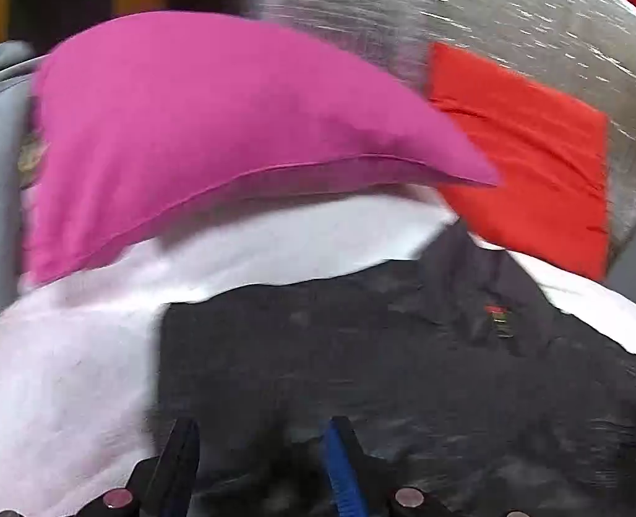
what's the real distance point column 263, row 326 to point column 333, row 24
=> 65.8 cm
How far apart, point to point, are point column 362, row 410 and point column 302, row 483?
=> 6.3 cm
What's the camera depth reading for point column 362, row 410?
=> 20.8 cm
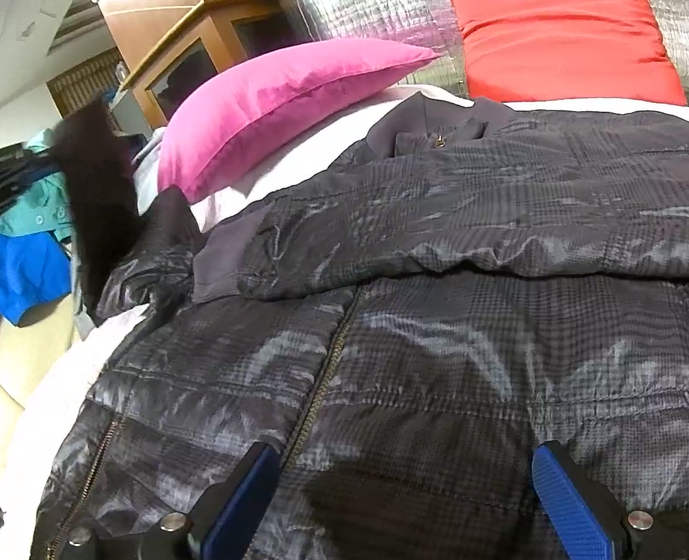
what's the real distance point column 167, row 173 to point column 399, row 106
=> 30.5 cm
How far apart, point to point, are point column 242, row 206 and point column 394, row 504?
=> 50.7 cm
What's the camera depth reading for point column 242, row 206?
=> 53.6 cm
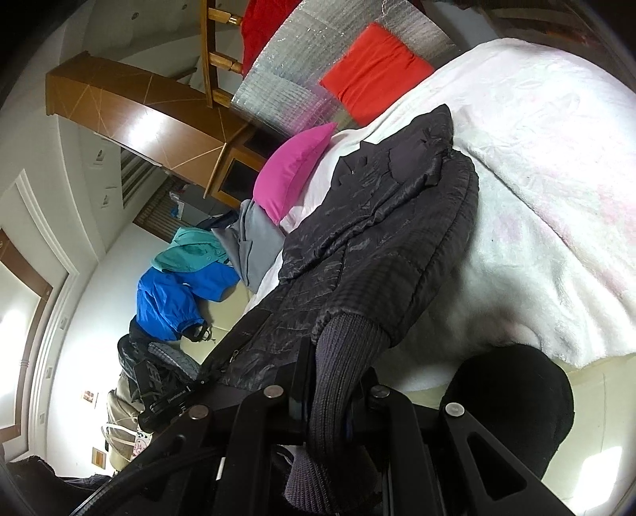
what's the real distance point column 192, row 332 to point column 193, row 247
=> 42.0 cm
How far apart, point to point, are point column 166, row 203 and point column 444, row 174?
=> 499.8 cm
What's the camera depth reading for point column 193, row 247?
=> 104.2 cm
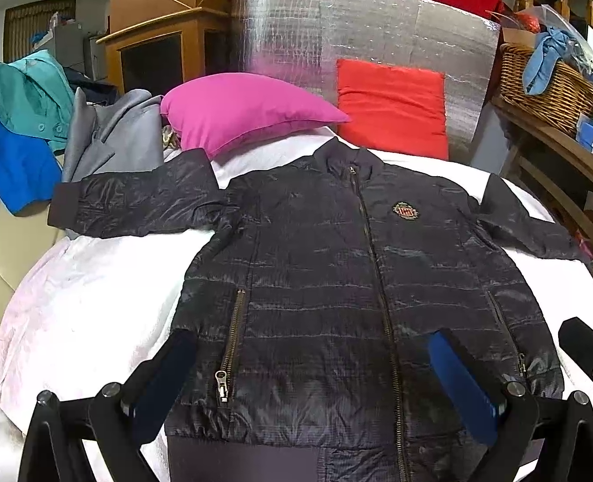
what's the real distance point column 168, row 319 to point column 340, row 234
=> 27.2 cm
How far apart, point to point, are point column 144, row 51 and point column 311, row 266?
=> 95.8 cm
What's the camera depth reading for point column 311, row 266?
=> 35.9 cm
